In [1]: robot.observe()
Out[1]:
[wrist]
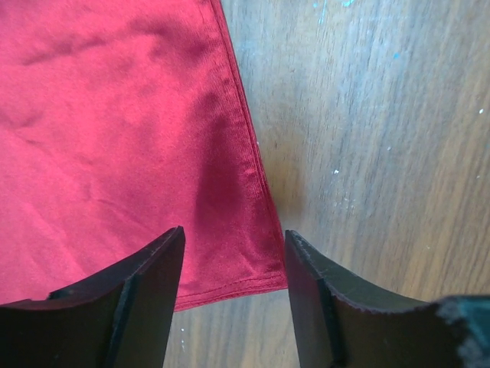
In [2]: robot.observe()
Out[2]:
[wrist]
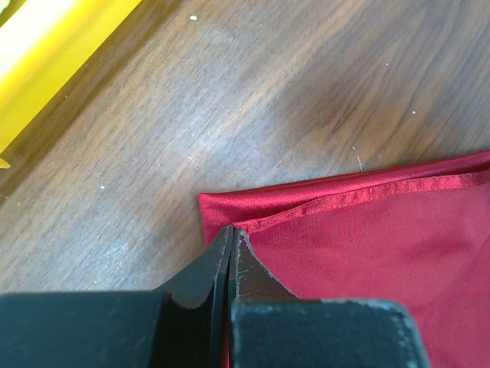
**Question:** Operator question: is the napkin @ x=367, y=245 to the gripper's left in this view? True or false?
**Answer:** False.

